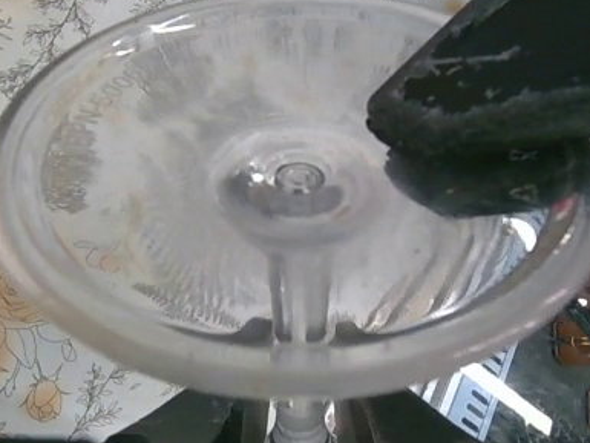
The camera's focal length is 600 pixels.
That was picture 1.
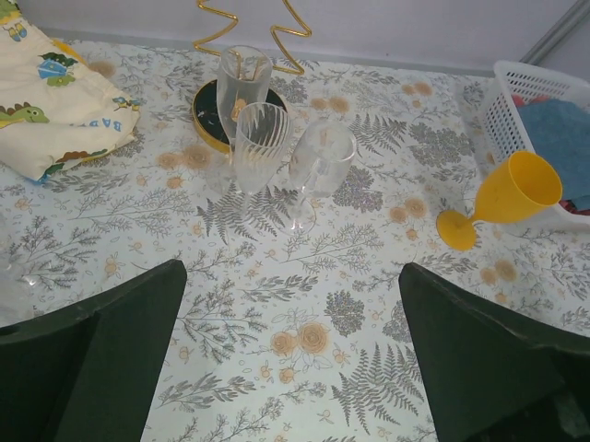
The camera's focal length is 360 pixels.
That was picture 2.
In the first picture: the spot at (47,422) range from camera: 28 centimetres.
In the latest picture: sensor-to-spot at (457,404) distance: 10 centimetres.
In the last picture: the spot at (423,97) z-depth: 74 centimetres.
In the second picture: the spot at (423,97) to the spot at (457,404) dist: 75 centimetres.
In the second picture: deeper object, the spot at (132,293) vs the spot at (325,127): The spot at (325,127).
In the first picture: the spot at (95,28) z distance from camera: 34 centimetres.
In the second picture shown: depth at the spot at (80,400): 8 centimetres.
